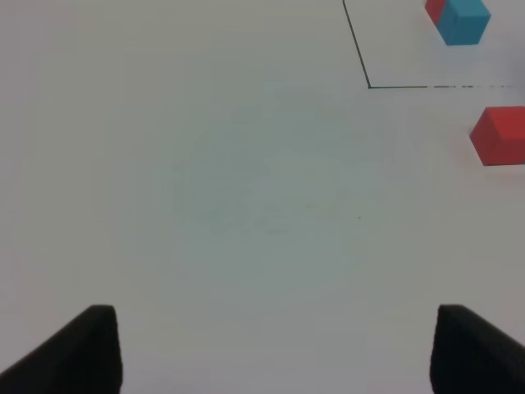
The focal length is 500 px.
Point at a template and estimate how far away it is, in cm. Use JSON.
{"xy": [402, 53], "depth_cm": 62.0}
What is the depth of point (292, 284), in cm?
39.5
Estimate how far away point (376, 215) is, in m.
0.45
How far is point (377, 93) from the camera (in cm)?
56.5
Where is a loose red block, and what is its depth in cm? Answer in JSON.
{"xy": [500, 135], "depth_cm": 47.5}
